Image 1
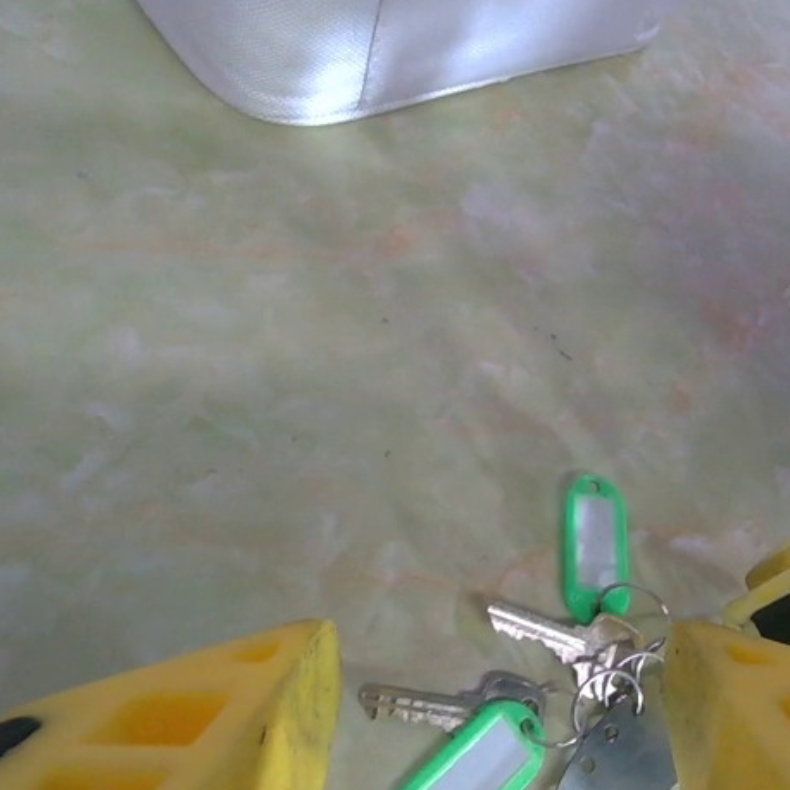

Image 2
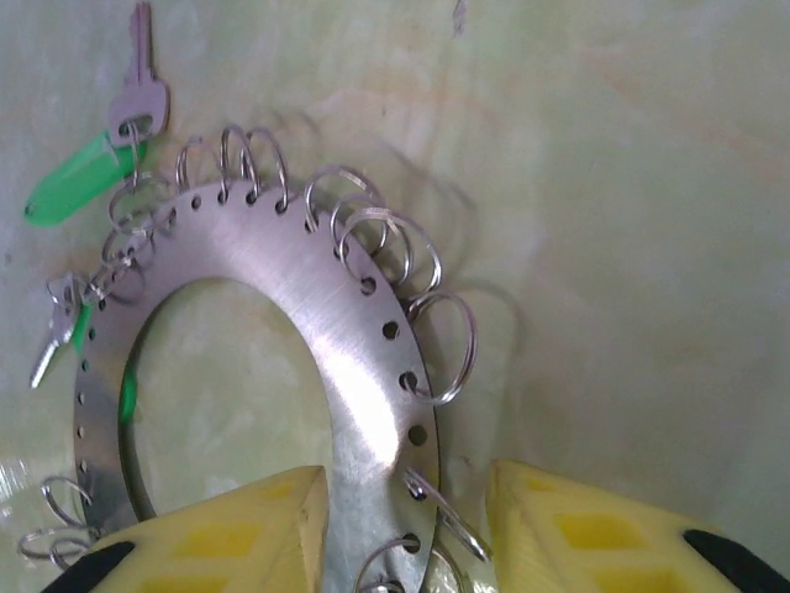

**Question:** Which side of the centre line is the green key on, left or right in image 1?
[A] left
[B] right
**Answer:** B

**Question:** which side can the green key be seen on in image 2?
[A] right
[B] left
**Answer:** B

